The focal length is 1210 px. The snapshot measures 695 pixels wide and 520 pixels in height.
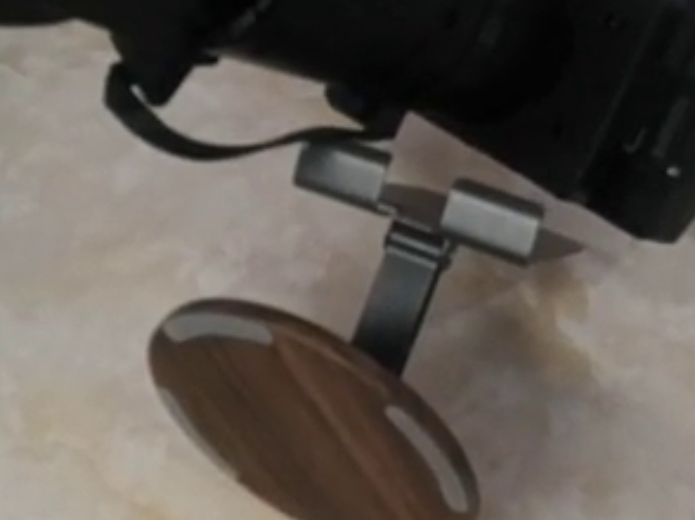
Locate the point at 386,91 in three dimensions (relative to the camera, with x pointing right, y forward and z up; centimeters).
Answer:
(1.0, 30.1, 4.2)

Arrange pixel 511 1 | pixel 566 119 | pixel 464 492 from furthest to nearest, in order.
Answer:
pixel 566 119 > pixel 511 1 > pixel 464 492

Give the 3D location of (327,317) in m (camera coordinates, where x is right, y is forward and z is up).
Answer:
(-0.006, 0.386, -0.019)

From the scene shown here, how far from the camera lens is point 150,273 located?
407 mm

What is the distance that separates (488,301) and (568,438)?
0.185 ft

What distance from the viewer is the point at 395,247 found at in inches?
12.06

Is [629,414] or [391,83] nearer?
[391,83]

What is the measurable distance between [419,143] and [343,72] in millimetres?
149

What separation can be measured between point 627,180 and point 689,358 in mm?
64

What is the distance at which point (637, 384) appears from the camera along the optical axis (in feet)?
1.167

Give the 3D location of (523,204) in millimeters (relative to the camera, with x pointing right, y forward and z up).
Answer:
(44, 302, 14)

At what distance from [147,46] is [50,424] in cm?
16.8

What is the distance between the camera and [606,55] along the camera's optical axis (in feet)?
1.056

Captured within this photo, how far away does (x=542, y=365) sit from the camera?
36.4 centimetres

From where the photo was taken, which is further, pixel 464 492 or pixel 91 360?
pixel 91 360

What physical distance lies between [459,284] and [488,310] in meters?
0.014

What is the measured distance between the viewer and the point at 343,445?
0.284 meters

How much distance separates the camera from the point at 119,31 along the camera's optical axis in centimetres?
23.9

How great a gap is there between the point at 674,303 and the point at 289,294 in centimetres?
12.4

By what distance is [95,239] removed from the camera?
42.0 cm

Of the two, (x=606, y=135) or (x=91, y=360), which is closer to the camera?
(x=606, y=135)

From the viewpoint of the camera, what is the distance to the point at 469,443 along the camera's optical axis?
0.350 metres

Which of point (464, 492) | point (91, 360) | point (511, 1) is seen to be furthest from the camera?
point (91, 360)
